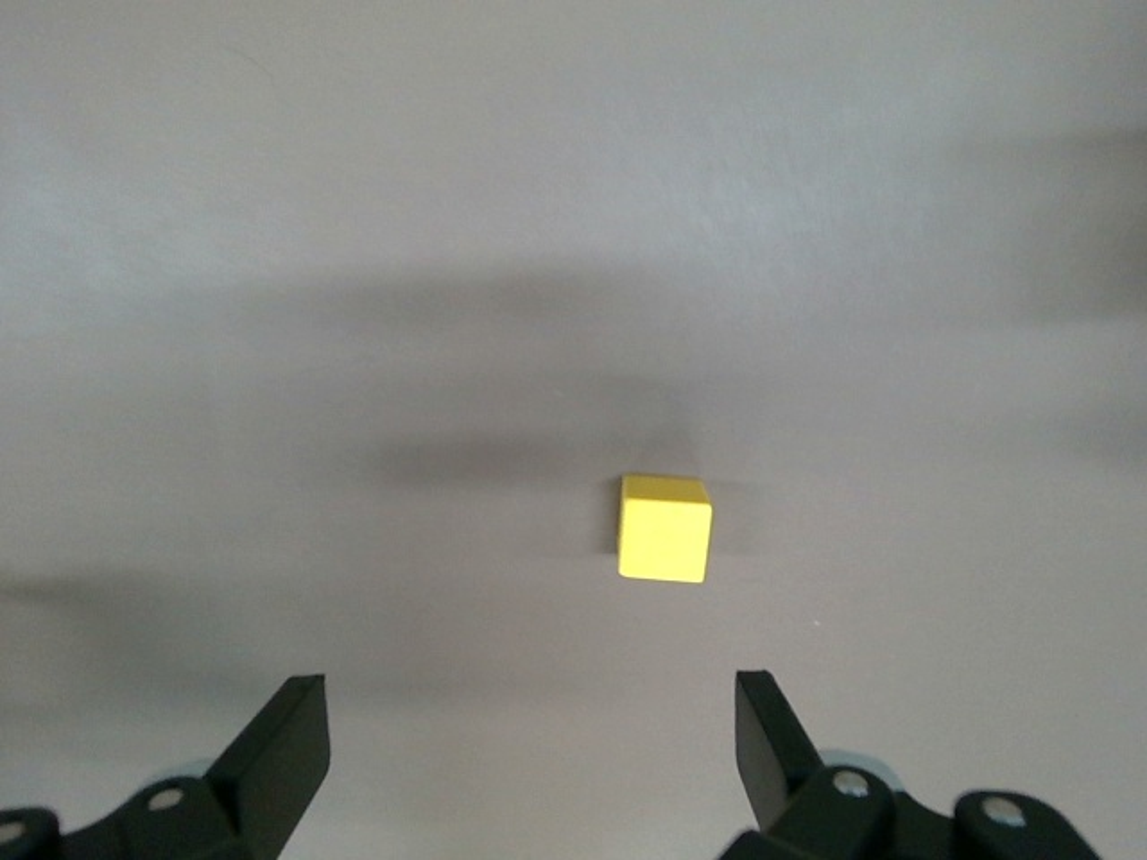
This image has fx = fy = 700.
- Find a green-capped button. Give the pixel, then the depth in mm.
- No green-capped button in view, so I can't say.
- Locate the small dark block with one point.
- I don't see the small dark block anywhere in the frame.
